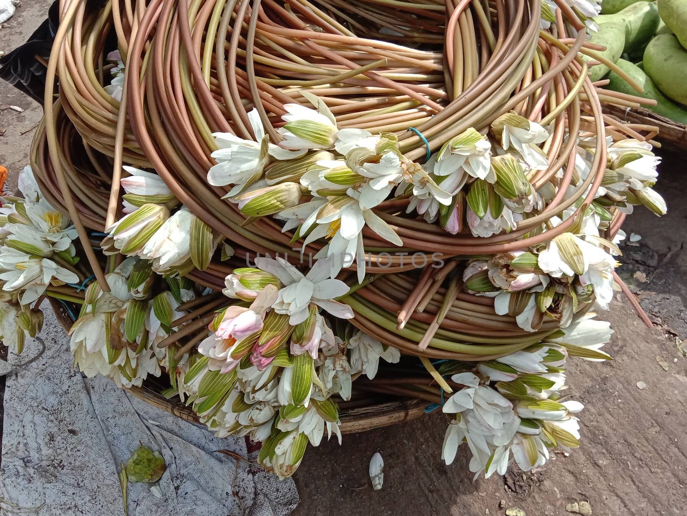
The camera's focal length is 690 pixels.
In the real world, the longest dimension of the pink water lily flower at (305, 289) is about one hundred one millimetres.
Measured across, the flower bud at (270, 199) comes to twenty-four millimetres.
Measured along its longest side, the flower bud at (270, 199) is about sixty millimetres.
